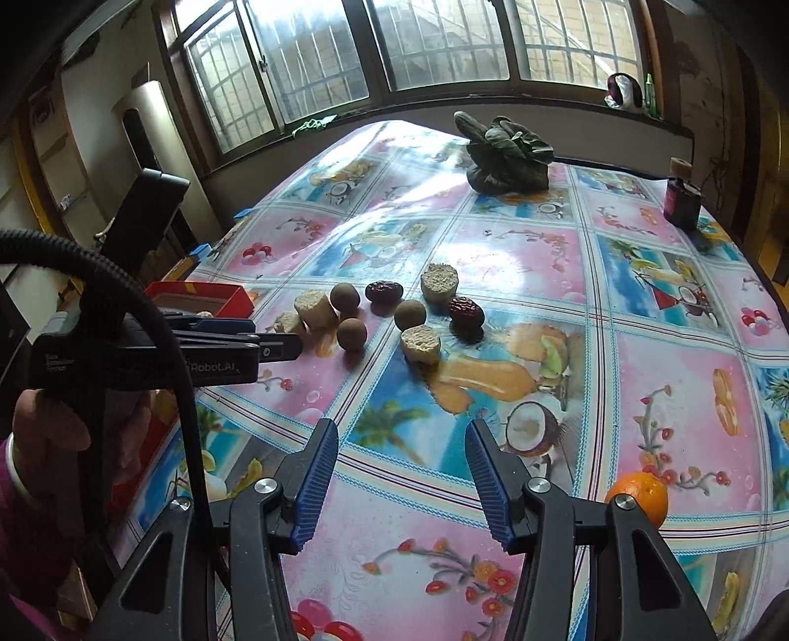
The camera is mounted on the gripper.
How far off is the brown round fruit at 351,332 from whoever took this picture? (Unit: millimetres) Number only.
205

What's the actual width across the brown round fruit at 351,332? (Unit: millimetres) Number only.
21

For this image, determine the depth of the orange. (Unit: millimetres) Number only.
90

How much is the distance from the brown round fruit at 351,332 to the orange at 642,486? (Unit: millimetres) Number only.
193

